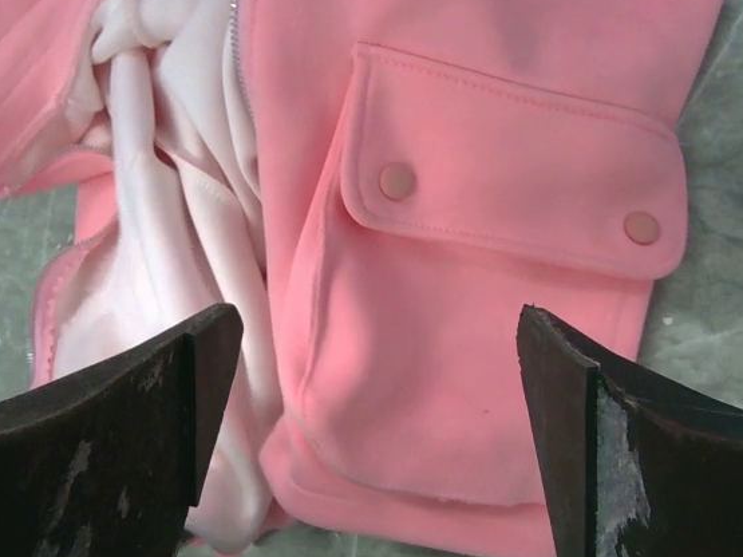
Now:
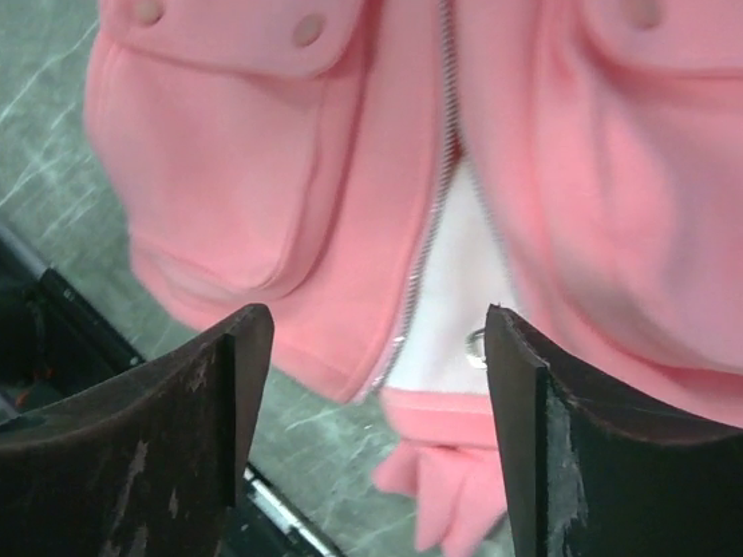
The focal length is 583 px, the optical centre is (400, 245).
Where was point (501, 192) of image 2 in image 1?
hidden
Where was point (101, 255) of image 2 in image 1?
out of view
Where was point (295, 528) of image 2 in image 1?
out of view
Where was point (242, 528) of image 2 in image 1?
out of view
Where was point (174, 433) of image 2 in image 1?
on the gripper
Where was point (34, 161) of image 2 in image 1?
out of view
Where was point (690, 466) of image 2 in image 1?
on the gripper
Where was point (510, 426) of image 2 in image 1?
on the gripper
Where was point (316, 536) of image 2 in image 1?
out of view
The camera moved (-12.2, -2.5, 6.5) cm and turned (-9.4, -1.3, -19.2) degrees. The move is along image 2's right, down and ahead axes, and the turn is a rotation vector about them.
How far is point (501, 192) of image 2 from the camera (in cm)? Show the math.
In image 1: hidden, so can't triangulate
Estimated depth ≈ 21.7 cm
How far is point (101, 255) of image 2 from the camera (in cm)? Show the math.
In image 1: out of view, so can't triangulate
Estimated depth ≈ 39.1 cm
